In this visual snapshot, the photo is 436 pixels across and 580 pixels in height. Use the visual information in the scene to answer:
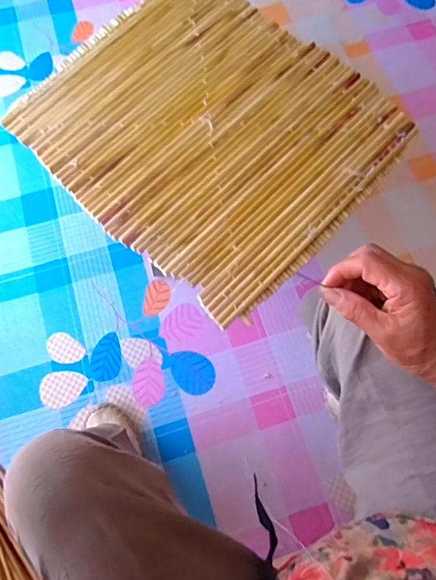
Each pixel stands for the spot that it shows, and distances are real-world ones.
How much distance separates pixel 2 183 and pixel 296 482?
795 millimetres

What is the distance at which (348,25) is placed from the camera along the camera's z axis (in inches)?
41.28

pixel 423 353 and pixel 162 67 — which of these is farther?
pixel 162 67

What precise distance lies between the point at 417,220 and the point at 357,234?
12.4cm

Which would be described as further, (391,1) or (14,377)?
(391,1)

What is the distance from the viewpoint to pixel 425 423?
1.243ft

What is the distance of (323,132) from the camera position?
2.132 feet

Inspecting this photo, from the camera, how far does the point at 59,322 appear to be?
829mm

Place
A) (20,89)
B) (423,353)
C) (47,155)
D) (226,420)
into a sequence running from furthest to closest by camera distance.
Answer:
(20,89) → (226,420) → (47,155) → (423,353)

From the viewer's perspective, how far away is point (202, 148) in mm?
637

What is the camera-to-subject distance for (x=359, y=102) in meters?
0.664

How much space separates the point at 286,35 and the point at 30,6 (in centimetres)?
71.2

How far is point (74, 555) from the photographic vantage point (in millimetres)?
331

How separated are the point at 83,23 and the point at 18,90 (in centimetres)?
22.2

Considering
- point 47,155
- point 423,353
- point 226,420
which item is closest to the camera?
point 423,353

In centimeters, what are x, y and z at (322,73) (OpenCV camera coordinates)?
(15.8, -32.7, 67.5)

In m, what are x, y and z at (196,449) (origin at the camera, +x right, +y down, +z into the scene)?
(-0.037, 0.269, 0.758)

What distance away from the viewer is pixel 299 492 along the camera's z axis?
737 millimetres

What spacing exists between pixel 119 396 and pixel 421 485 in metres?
0.531

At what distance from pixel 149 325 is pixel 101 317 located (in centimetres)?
9.1

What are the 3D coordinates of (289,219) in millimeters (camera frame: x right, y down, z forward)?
(97, -96, 609)

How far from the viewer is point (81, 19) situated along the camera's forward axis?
3.386ft

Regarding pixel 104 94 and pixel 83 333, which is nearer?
pixel 104 94
